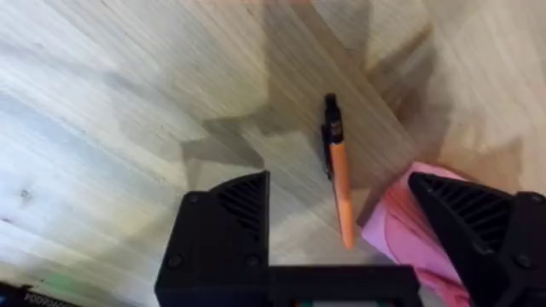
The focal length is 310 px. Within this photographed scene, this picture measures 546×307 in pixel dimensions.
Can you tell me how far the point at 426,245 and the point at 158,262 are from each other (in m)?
0.198

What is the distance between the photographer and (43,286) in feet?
0.790

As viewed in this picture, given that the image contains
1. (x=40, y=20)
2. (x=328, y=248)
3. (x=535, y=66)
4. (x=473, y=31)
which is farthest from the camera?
(x=328, y=248)

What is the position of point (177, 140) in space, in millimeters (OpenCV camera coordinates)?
(-57, -10, 191)

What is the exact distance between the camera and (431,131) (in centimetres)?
22.0

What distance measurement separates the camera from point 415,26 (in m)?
0.178

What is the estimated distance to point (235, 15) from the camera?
6.24 inches

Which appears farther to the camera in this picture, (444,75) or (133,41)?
(444,75)

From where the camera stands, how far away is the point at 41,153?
0.594ft

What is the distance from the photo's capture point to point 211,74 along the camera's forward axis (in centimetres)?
17.3

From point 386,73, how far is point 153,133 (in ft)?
0.478

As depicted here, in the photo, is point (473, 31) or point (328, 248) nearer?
point (473, 31)

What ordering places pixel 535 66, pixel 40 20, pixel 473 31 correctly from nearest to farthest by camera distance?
1. pixel 40 20
2. pixel 473 31
3. pixel 535 66

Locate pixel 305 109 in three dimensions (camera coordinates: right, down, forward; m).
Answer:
(0.022, -0.029, 0.194)

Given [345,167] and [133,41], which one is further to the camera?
[345,167]

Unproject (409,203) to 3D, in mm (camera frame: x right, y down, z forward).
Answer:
(93, 31, 207)

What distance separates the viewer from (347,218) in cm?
24.5

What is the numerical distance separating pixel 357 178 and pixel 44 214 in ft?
0.709

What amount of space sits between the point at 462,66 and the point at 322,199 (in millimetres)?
129

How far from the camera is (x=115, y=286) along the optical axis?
0.254 meters

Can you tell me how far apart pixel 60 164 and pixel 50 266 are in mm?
96

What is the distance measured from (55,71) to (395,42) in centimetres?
18.5

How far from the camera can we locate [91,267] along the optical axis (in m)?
0.238
